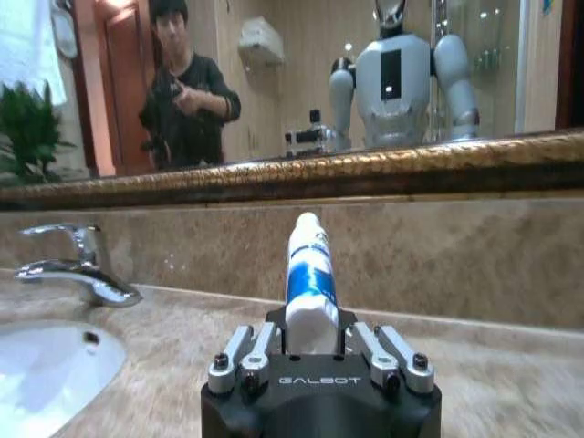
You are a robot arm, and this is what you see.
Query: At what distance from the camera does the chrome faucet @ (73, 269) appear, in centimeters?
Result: 51.5
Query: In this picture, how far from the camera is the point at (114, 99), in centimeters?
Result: 226.3
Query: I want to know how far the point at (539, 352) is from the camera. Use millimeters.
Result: 329
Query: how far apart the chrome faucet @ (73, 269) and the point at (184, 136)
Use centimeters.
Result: 114.7
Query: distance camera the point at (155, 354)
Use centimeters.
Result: 39.5
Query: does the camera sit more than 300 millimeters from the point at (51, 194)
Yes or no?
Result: Yes.
